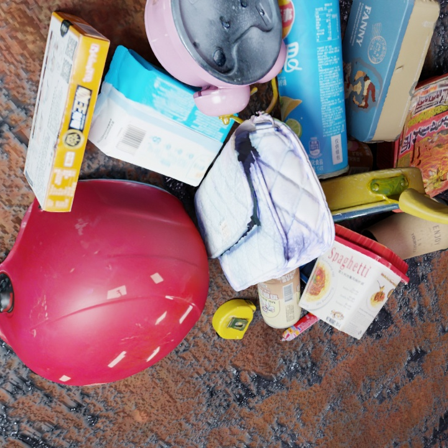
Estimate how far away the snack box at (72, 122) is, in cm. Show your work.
Edges: (82, 20), (44, 210)
Real span ≈ 16.5 cm
Span in the image = √((82 − 44)² + (210 − 20)²) = 194 px
Focal length ≈ 570 px
Distance from the camera = focal length × real span ÷ span in the image = 570 × 16.5 ÷ 194 = 48.5 cm
